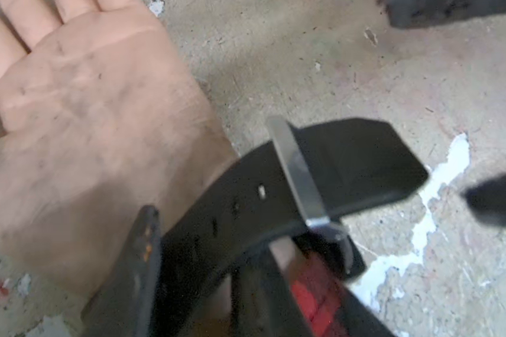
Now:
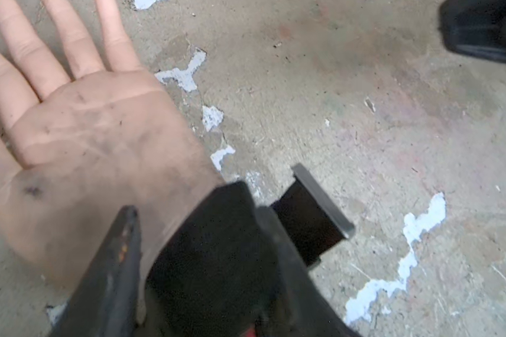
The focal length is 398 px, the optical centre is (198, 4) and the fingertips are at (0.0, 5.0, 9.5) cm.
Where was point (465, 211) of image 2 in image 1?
[494, 152]
